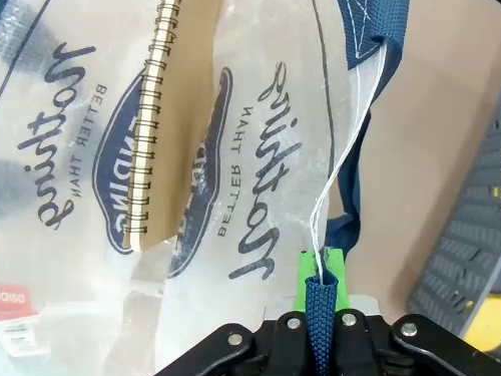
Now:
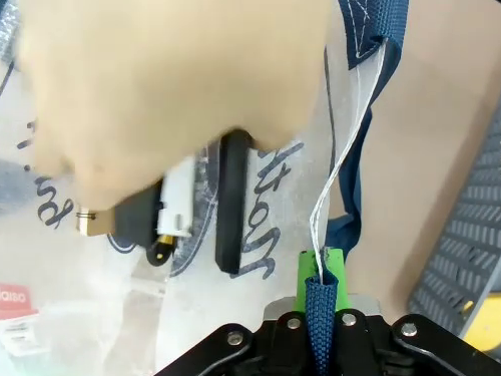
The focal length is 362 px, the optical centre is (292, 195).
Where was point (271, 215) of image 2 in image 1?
[269, 215]
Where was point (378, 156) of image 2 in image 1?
[378, 157]
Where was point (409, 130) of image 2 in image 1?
[409, 131]
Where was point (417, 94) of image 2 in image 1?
[417, 95]
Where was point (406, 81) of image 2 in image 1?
[406, 82]
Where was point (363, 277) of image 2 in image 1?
[363, 277]
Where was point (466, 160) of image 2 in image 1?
[466, 161]
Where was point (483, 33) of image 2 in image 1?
[483, 34]
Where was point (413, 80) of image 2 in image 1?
[413, 81]
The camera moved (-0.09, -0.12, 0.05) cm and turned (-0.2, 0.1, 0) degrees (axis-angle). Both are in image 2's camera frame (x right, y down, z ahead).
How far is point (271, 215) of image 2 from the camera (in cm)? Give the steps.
Same point in image 1: (269, 215)
Lens distortion: small
With the camera's turn undone = (269, 215) rotated by (0.2, -0.1, 0) degrees = (268, 214)
Parallax in x = 268 − 271 = -3 px, too small to triangulate
Depth ≈ 19.9 cm
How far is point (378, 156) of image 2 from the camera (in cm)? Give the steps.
Same point in image 1: (378, 157)
Lens distortion: small
With the camera's turn undone = (378, 157) rotated by (0.2, -0.1, 0) degrees = (377, 156)
Parallax in x = 377 − 378 = -1 px, too small to triangulate
Depth ≈ 33.5 cm
